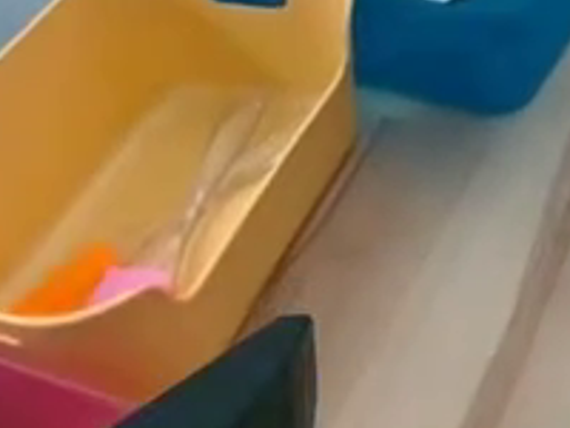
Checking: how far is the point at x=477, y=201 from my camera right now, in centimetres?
The point at x=477, y=201 sits about 39.0 cm away.
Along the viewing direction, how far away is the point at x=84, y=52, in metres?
0.453 m from the camera.
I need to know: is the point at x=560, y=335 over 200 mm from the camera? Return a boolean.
true
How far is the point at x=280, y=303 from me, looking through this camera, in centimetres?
Looks like 38.4 cm.
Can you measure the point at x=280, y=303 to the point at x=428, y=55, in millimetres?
129 mm or so.
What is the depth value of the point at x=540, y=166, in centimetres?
That's 39.4 cm.
